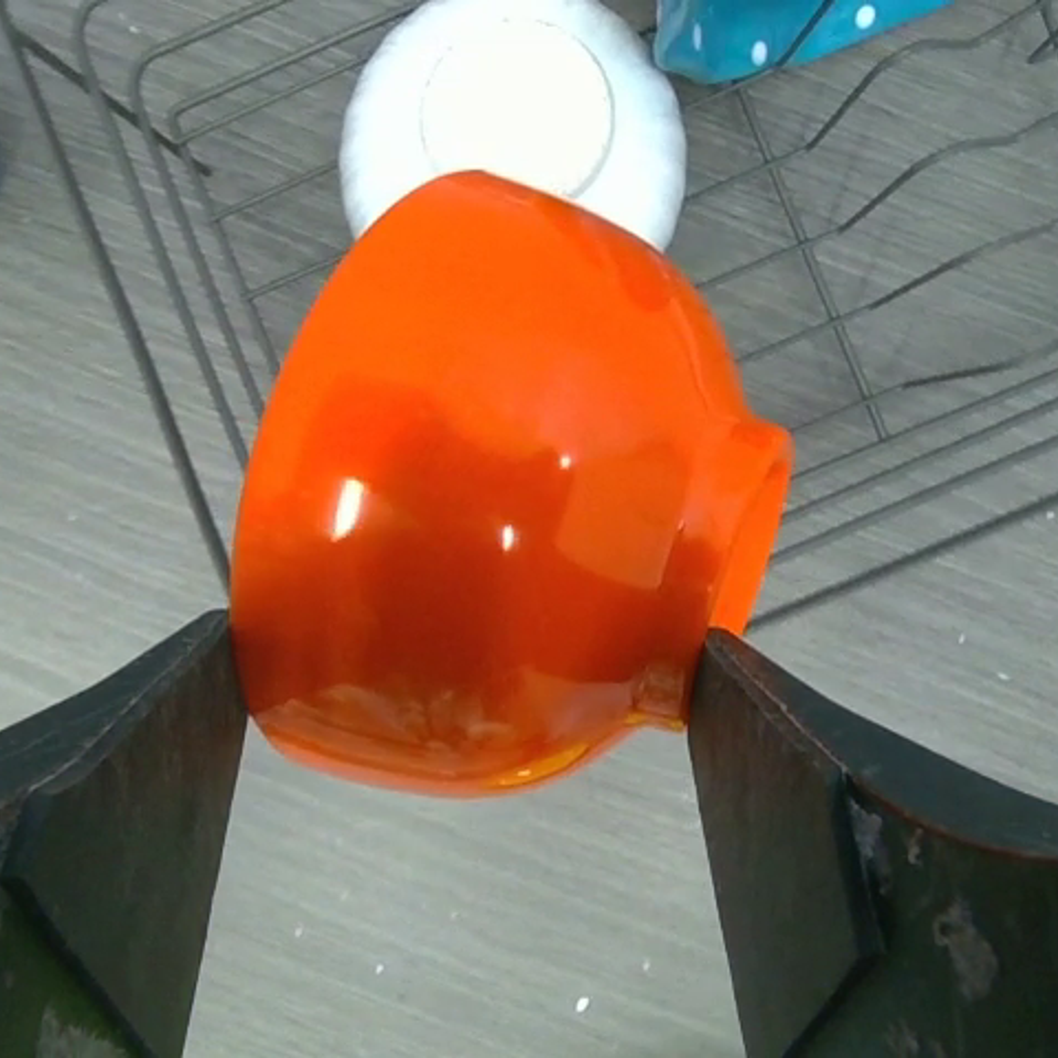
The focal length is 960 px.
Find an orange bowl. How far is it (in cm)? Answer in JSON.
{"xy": [521, 468], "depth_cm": 12.1}
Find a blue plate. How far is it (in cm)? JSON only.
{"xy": [708, 60], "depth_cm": 29.4}
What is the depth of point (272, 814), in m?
0.370
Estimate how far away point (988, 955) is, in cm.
6.1
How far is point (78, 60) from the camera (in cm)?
35.7
